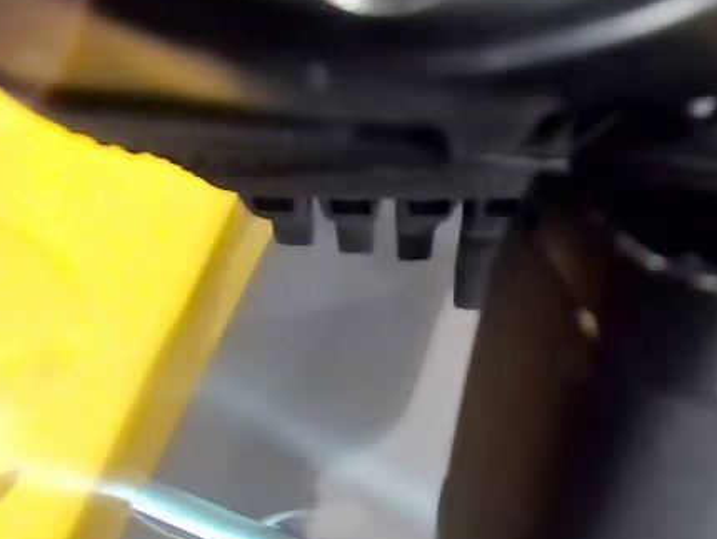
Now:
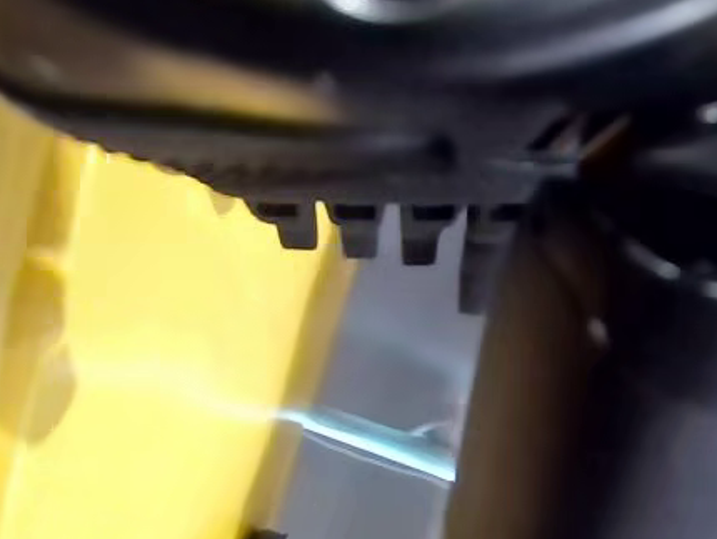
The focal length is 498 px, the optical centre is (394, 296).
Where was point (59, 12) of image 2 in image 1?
on the gripper
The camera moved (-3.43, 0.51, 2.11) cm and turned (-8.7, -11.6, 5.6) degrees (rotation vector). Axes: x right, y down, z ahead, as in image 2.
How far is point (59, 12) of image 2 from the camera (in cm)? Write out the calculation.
In image 1: it moves with the camera, so can't triangulate
Depth by eye: about 4.8 cm
